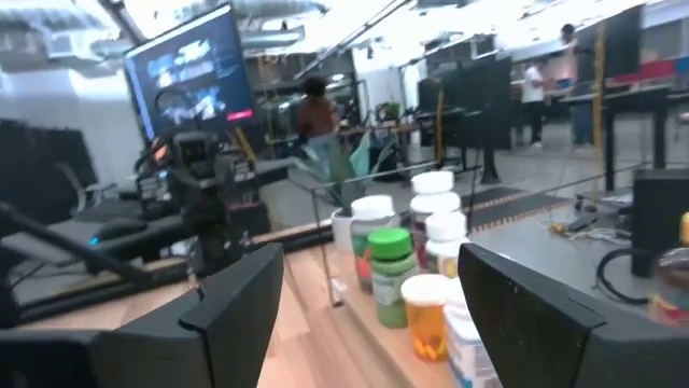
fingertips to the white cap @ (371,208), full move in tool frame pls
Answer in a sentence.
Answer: Go 0.9 inches right, 4.1 inches down and 11.4 inches forward.
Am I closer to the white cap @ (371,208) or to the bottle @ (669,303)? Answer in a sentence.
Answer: Closer one's the bottle.
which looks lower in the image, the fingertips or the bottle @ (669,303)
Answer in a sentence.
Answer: In the image, the bottle @ (669,303) appears lower than the fingertips.
